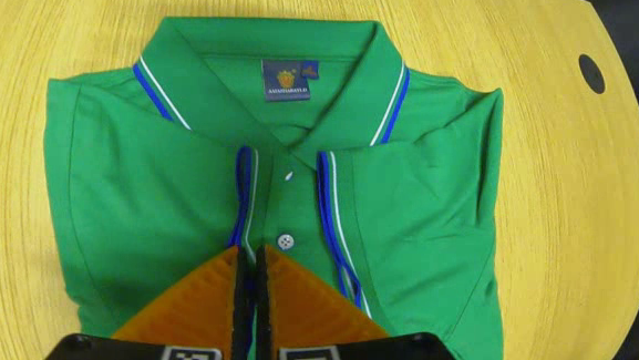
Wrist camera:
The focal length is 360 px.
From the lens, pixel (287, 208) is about 196 millimeters away.
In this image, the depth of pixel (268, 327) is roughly 100 millimeters.
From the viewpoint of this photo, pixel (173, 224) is 179 millimeters away.
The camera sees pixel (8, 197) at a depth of 148 millimeters.
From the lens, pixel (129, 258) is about 169 millimeters away.
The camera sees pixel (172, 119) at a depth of 185 millimeters.
